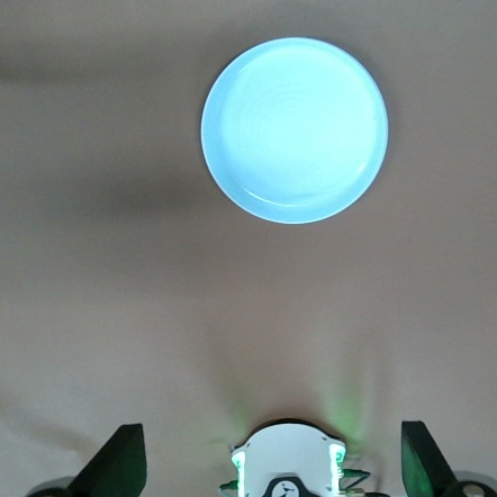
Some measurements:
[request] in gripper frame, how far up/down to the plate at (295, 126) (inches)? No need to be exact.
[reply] 7 inches up
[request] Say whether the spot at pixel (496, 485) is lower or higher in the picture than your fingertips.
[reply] lower
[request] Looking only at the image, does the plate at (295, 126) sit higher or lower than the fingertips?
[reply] higher
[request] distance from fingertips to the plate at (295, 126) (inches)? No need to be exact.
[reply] 14 inches
